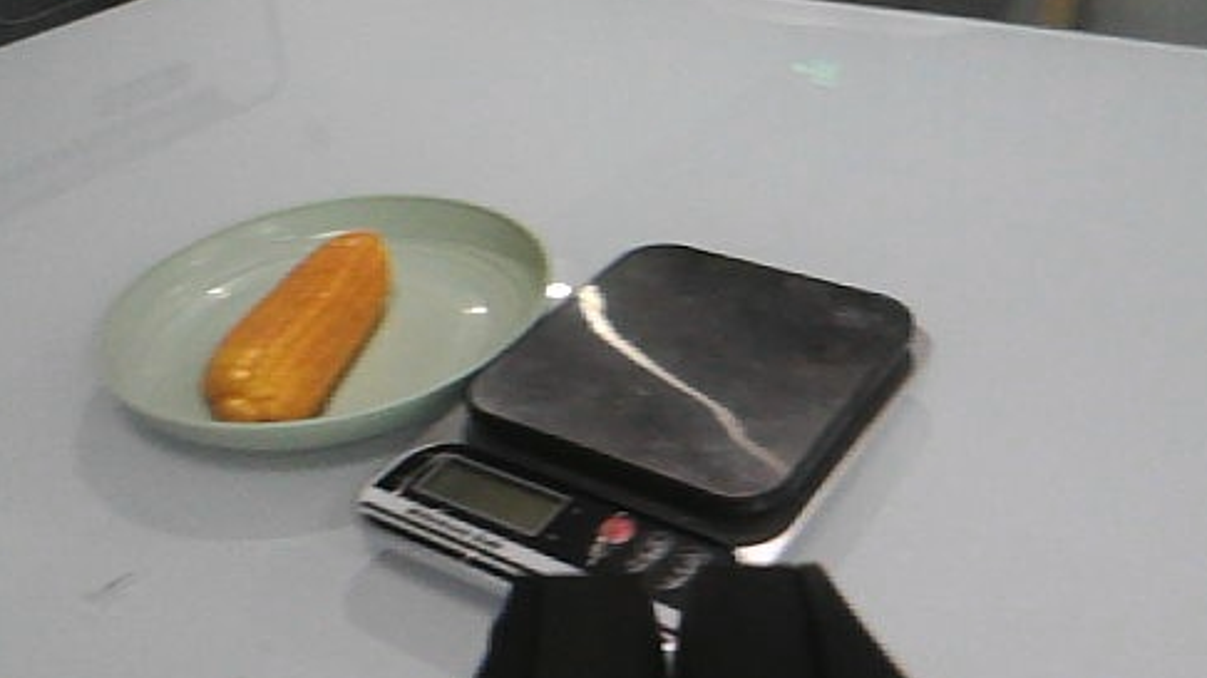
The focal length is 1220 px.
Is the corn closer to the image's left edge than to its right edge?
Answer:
yes
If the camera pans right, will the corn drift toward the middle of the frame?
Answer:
no
